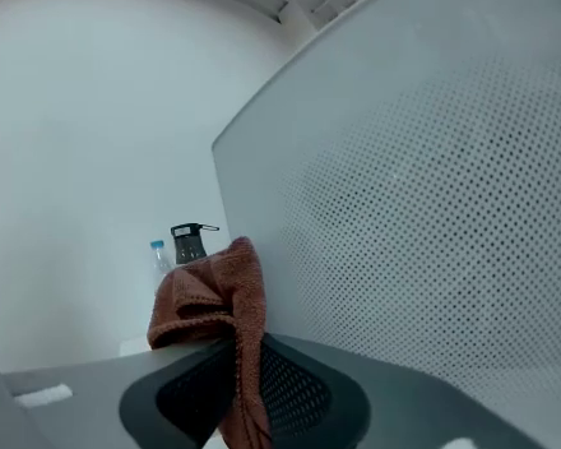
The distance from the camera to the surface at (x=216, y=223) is 582 mm.
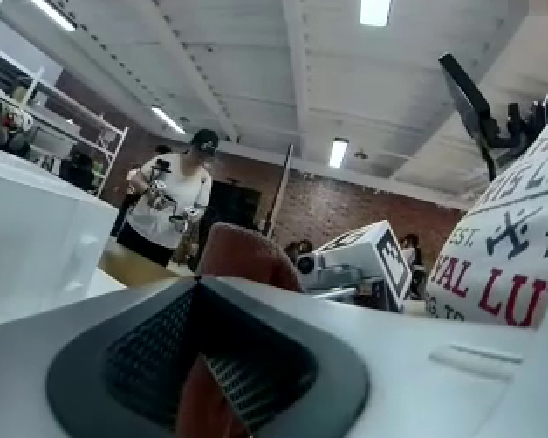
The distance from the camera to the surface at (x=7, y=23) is 1677 mm.
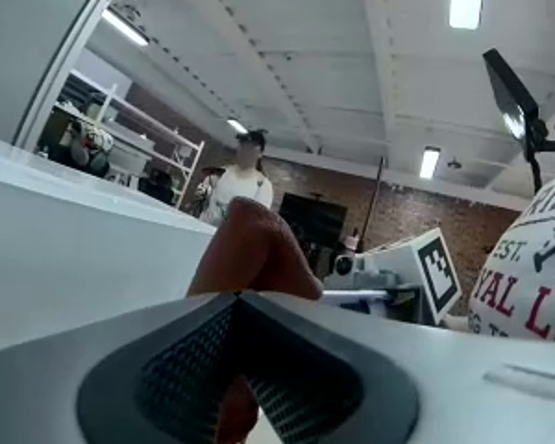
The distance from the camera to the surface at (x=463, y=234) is 4488 mm.
